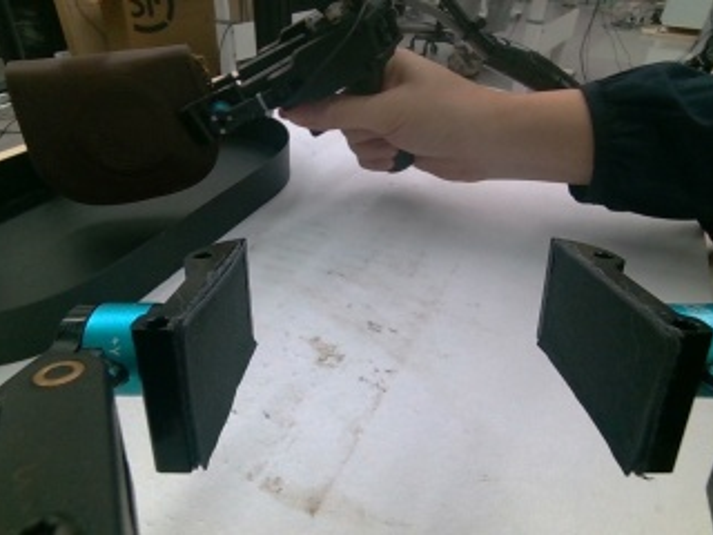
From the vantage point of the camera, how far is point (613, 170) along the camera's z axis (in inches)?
11.48

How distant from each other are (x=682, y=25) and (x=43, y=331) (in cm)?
311.0

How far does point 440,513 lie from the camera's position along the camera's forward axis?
0.17 meters

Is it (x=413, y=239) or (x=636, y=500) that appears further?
(x=413, y=239)

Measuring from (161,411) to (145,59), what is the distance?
0.24 metres

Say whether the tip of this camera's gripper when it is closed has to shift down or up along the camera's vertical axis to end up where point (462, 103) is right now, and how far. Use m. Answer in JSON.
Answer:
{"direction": "up", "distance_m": 0.107}

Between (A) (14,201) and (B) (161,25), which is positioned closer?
(A) (14,201)

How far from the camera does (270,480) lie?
182mm

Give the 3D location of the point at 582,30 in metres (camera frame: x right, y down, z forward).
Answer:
(1.243, -1.303, 2.643)

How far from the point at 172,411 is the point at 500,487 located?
15.0 centimetres

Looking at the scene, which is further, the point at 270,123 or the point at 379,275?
the point at 270,123

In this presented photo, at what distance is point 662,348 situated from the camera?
71 mm

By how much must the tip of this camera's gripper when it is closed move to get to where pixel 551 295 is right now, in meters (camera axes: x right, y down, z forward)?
(0.037, -0.001, 0.001)

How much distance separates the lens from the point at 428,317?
26.0 cm

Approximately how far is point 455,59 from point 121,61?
3.08 metres

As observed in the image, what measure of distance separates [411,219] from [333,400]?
0.546 ft

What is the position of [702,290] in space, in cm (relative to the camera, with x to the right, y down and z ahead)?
(21.1, 1.4, 29.2)

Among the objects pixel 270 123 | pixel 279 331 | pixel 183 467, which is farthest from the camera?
pixel 270 123

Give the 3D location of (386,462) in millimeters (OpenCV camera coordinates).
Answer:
(12, 77, 190)

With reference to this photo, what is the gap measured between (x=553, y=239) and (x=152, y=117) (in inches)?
9.41

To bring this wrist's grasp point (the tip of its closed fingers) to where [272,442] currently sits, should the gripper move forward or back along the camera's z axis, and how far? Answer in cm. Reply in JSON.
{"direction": "forward", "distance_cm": 8.2}

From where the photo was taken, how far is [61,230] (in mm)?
309

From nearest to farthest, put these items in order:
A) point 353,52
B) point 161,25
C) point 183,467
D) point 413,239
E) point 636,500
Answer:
1. point 183,467
2. point 636,500
3. point 353,52
4. point 413,239
5. point 161,25

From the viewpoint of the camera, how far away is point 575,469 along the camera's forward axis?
0.630ft

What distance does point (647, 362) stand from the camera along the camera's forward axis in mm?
75

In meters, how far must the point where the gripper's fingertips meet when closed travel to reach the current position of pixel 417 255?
0.20

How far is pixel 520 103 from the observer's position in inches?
11.62
